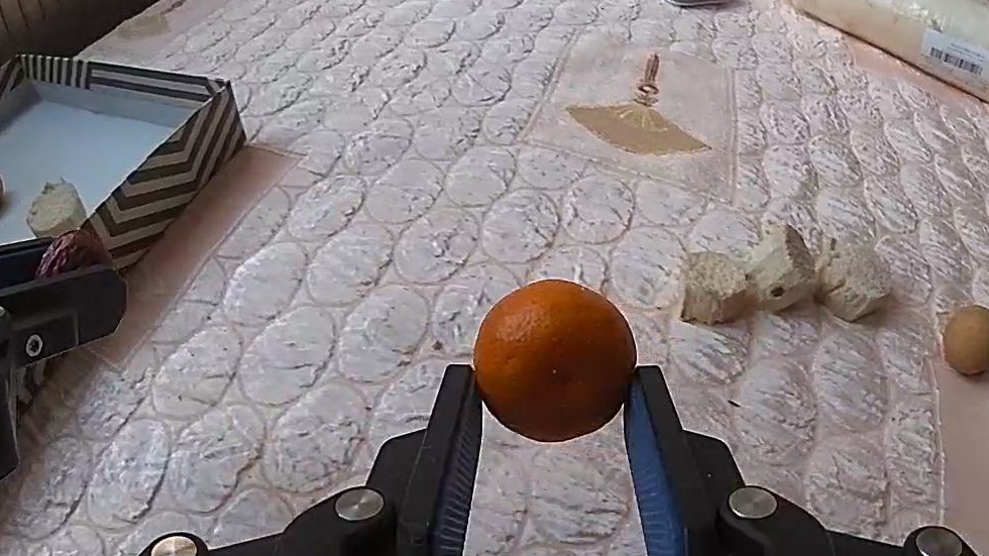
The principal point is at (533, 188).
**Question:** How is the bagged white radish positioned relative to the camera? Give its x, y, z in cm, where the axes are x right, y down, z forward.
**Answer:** (26.6, -14.8, 36.0)

